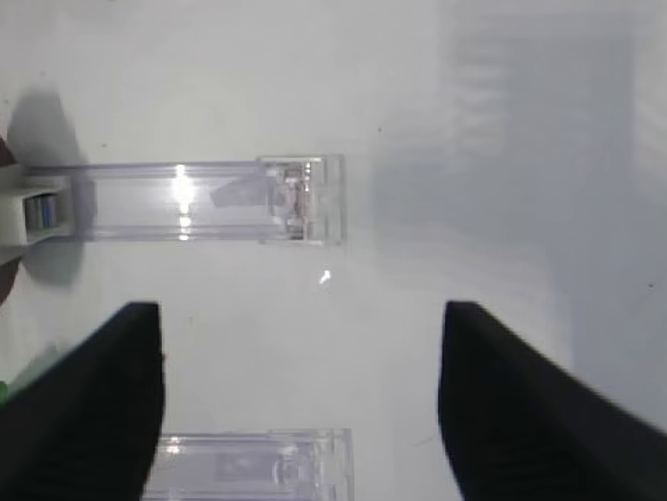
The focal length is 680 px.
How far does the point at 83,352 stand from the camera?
0.10 metres

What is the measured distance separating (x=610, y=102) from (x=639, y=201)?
43 millimetres

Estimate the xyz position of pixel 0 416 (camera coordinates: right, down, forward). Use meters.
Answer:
(-0.039, 0.019, 0.080)

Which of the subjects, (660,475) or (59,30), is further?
(59,30)

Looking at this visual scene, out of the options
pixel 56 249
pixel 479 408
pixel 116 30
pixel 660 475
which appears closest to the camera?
pixel 660 475

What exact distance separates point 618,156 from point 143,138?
0.20 m

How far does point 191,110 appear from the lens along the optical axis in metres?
0.29

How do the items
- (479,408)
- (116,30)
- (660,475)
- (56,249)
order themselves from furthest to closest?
(56,249), (116,30), (479,408), (660,475)

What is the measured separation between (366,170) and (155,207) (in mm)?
94

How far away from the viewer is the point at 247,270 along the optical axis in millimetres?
302

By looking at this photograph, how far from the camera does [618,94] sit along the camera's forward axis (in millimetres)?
282

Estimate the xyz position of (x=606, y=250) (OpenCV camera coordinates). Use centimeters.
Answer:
(11.5, 0.0, 29.5)

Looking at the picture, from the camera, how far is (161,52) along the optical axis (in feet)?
0.93

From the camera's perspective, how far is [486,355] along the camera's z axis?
99 mm

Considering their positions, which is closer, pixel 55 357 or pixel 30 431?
pixel 30 431

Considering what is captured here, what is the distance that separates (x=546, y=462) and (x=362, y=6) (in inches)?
9.19

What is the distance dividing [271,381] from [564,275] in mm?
136

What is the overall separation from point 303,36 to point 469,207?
0.10 meters

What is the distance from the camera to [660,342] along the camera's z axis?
0.30 meters

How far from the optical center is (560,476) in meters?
0.08

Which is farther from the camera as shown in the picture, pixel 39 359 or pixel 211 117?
pixel 39 359

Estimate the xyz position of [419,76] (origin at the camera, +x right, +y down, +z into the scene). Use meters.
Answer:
(0.036, -0.073, 0.282)

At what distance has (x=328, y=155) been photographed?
290 millimetres
